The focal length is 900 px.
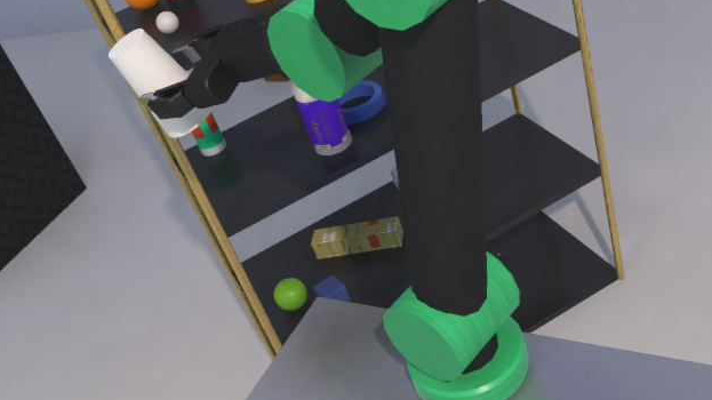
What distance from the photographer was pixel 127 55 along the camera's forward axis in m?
0.988

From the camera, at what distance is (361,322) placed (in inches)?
42.54

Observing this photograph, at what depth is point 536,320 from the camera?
185.6 cm

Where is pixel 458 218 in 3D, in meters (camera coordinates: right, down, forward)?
(0.089, 0.016, 0.771)

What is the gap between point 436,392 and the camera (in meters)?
0.918

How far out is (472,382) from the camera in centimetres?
91.1

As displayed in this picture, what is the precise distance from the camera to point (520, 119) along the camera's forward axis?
1942 millimetres

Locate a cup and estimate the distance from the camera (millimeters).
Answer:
(153, 76), 1004 millimeters

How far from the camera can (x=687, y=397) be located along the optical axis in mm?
860

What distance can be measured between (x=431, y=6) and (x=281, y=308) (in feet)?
3.719

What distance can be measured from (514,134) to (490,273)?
1053mm

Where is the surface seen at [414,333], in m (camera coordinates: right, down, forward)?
(0.058, 0.132, 0.887)

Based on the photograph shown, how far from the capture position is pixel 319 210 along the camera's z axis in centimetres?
242.5
